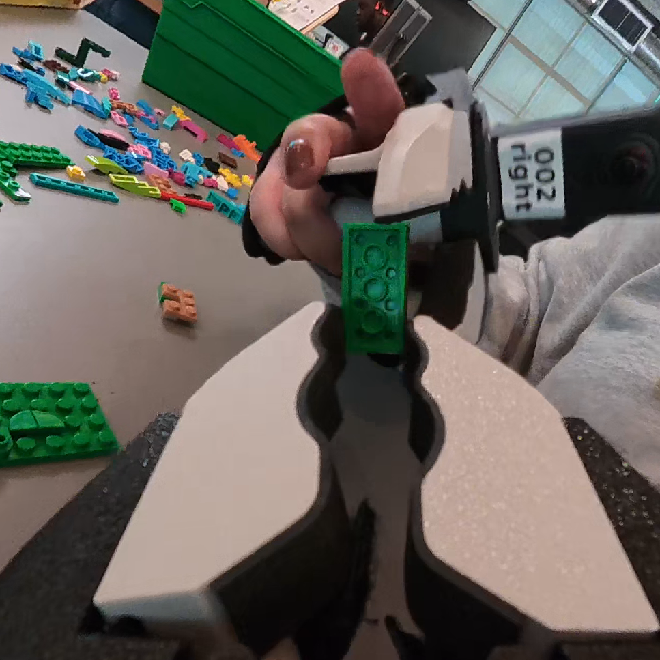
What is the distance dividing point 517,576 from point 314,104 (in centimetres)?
65.5

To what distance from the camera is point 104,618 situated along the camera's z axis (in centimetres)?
6.3

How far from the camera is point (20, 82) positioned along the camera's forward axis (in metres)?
0.422

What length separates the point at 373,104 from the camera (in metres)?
0.175

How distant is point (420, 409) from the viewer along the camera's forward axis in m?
0.098

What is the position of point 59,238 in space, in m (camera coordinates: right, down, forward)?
(-0.129, -0.043, 0.281)

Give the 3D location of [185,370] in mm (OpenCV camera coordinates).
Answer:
(-62, 19, 248)

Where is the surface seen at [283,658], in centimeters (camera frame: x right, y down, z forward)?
(-1.3, 9.7, 15.7)

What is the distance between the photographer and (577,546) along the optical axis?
6.8 centimetres

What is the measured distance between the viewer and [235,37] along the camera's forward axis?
60.8cm

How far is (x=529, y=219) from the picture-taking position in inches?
10.34

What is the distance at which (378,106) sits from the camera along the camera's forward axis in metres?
0.176

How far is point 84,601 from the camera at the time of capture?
0.065 metres
